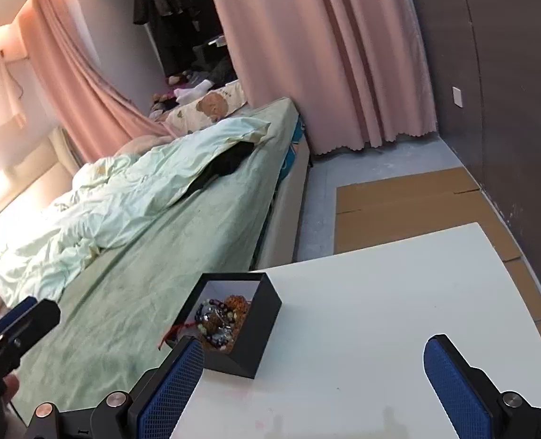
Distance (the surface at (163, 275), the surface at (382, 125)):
1.461 meters.
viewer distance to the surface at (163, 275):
0.548 meters.
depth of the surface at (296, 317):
0.345 meters.
